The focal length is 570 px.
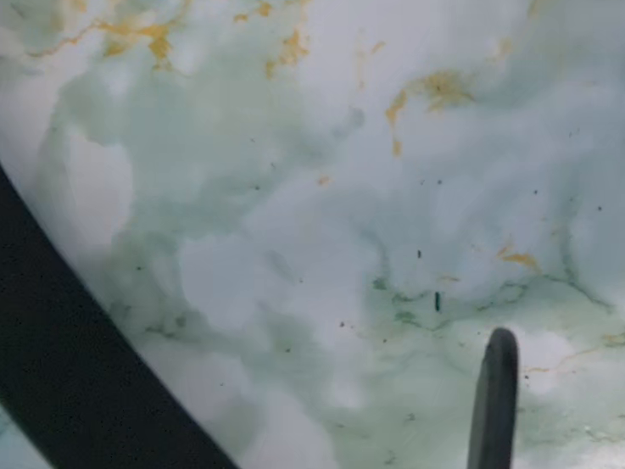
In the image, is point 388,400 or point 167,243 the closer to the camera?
point 388,400

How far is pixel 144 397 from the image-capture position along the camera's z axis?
0.180 meters

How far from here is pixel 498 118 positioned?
130mm

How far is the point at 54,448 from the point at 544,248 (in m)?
0.154

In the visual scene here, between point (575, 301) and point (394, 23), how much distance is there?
0.075 meters

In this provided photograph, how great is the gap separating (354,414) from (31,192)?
107 mm

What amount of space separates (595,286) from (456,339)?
3.7 cm

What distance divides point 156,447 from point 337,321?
6.8 cm

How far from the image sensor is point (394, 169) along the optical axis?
14.2 cm

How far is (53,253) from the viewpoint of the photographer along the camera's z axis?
187 mm

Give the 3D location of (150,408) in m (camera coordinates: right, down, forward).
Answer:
(-0.045, 0.048, 0.179)

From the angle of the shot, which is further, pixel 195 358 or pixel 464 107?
pixel 195 358

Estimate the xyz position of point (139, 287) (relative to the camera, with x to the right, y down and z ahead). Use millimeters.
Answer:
(-45, 15, 176)

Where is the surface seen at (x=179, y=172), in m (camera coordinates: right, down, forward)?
(-0.032, -0.014, 0.166)

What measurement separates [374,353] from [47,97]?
0.108m

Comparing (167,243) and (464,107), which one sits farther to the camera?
(167,243)

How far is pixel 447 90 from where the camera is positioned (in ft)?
0.441

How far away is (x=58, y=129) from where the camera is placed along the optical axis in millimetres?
179

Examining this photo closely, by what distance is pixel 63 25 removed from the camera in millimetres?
174

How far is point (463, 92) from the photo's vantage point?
0.133 m

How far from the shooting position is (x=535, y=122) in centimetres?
12.7
